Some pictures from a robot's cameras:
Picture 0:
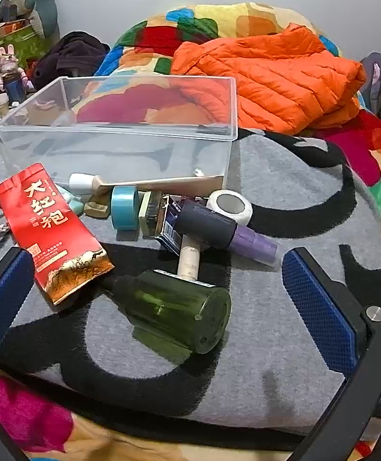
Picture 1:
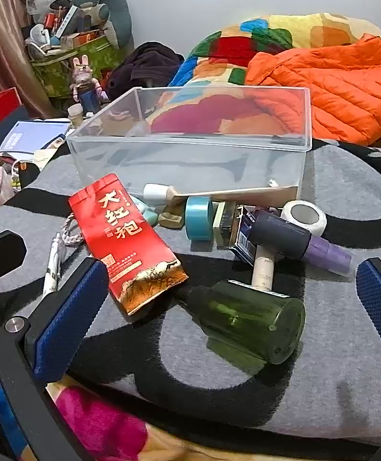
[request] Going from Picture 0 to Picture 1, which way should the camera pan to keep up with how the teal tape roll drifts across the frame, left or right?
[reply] right
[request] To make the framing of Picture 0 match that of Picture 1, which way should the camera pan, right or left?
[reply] left
